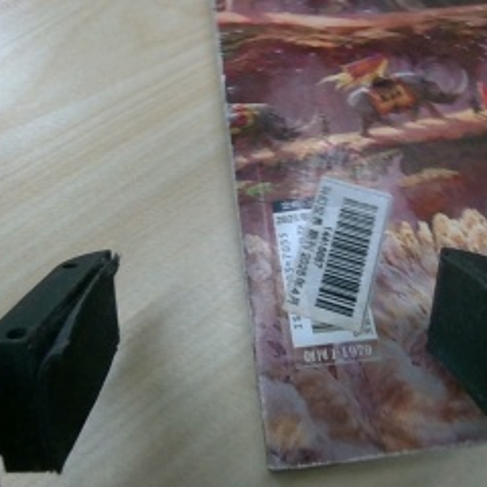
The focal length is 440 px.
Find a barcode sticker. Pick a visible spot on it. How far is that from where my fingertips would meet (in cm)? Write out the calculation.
Where the fingertips would meet: at (277, 272), depth ≈ 11.4 cm
Barcode sticker: at (329, 281), depth ≈ 11.5 cm
Ahead = object depth - fingertip depth = 11.5 - 11.4 = 0.1 cm
Right of the fingertips ≈ 1.4 cm
Down from the fingertips ≈ 0.2 cm
Total distance = sqrt(ahead^2 + right^2 + down^2) = sqrt(0.1^2 + 1.4^2 + 0.2^2) = 1.4 cm
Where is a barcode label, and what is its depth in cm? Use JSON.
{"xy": [313, 333], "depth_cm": 11.0}
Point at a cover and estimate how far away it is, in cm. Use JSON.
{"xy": [481, 110], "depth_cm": 13.1}
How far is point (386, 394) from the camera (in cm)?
10.4
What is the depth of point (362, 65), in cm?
13.9
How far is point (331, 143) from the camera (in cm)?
13.2
